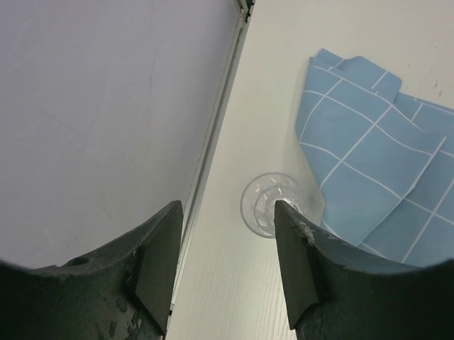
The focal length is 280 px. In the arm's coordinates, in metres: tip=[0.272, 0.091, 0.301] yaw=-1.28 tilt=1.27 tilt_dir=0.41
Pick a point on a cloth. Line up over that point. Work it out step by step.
Cloth: pixel (377, 143)
Going straight down, the gripper lands at: (299, 249)
Error right in the picture ≈ 0.123 m
Error up in the picture ≈ 0.130 m
Picture right, in the arm's axes = (cos(yaw), sin(yaw)) = (cos(-1.28), sin(-1.28)) = (0.287, -0.958)
Picture up, in the arm's axes = (-sin(yaw), cos(yaw)) = (0.958, 0.287)
Move = error right * picture right + error up * picture up = 0.123 * (0.287, -0.958) + 0.130 * (0.958, 0.287) = (0.160, -0.081) m
Goal = tip + move = (0.272, 0.091) + (0.160, -0.081) = (0.432, 0.010) m
Distance to move = sqrt(0.160^2 + (-0.081)^2) = 0.179 m
Lined up to begin with (within 0.02 m)? 0.179 >= 0.02, so no
